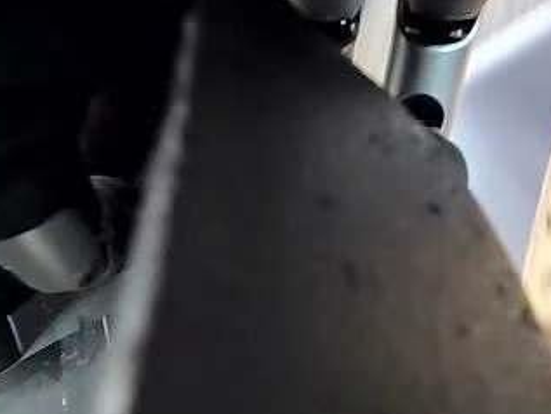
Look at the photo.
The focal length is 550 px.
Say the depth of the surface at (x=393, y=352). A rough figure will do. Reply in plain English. It's roughly 6 cm from the lens.
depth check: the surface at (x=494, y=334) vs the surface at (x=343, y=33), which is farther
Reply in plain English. The surface at (x=343, y=33), I'd say.
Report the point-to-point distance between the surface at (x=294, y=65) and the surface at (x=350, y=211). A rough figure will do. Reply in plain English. Approximately 2 cm.
